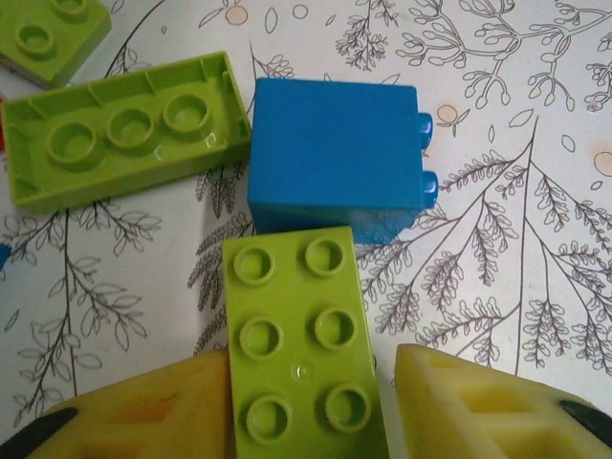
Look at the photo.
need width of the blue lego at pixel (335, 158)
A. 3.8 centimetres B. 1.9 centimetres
A.

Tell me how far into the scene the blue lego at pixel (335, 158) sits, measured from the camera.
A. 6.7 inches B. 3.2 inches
B.

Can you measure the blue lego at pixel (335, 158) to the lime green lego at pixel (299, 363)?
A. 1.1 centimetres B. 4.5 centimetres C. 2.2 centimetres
B.

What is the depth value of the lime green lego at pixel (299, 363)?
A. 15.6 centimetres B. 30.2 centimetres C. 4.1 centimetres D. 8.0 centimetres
D.

